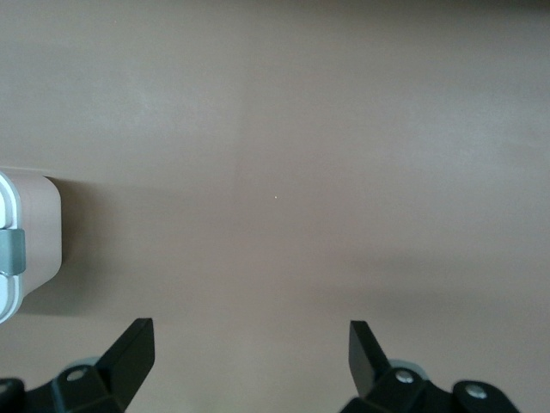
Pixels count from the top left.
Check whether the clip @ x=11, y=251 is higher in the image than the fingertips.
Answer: yes
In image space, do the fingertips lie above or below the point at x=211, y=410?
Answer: above
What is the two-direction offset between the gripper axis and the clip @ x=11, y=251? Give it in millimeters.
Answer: left: 337 mm; down: 29 mm
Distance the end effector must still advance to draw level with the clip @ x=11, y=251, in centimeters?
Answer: 27.2 cm
